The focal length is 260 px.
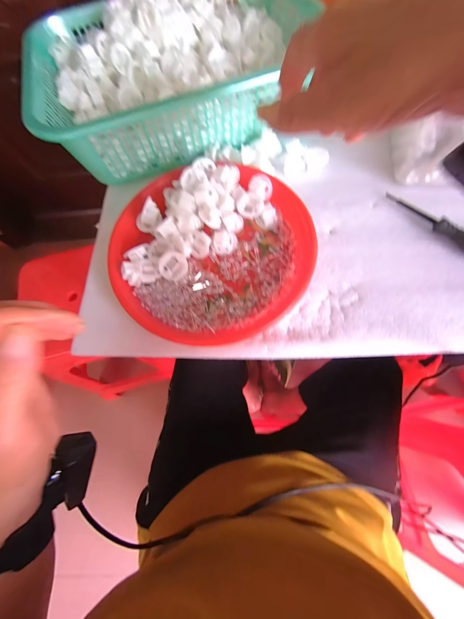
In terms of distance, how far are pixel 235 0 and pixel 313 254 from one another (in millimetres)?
473

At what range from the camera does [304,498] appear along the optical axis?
30.0 centimetres

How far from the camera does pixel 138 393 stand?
40.77 inches

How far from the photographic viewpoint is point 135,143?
1.060 ft

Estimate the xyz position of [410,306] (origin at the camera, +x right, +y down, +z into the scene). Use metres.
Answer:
(0.199, -0.003, 0.290)

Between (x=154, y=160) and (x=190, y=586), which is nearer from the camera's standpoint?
(x=190, y=586)

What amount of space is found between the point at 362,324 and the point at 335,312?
30 mm

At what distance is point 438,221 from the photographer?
0.313 metres

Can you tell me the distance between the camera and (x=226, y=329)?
28.6 cm

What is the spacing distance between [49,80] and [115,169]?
0.161m

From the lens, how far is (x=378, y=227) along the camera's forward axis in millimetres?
327

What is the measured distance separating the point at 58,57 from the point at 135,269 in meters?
0.373

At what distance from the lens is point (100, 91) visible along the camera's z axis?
369 millimetres

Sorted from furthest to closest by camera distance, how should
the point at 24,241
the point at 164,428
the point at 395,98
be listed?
the point at 24,241
the point at 164,428
the point at 395,98

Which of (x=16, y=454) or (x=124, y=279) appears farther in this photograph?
(x=124, y=279)

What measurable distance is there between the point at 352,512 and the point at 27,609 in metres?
0.323

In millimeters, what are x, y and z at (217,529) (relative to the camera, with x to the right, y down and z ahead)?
(-14, 215, 254)

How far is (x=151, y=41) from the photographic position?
1.157 ft

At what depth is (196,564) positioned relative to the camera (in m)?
0.219

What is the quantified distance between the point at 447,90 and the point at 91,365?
118.5 cm

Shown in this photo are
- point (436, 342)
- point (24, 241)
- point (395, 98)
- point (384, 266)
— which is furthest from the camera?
point (24, 241)

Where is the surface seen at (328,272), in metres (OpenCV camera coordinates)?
(0.116, -0.045, 0.313)

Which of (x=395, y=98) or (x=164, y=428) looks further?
(x=164, y=428)
